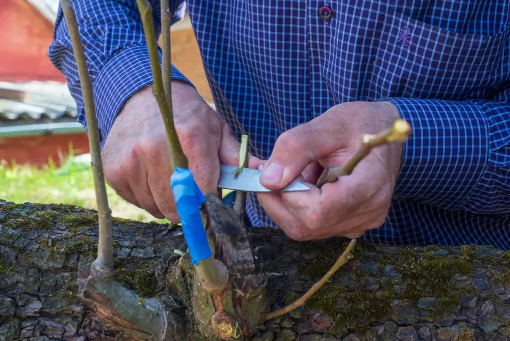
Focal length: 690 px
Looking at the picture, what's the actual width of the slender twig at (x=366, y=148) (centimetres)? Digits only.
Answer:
0.8
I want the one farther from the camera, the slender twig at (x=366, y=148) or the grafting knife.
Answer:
grafting knife
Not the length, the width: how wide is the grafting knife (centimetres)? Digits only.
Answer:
1.9
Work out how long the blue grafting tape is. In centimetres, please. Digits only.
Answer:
6.3
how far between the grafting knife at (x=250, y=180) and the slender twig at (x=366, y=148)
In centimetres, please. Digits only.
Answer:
20.5
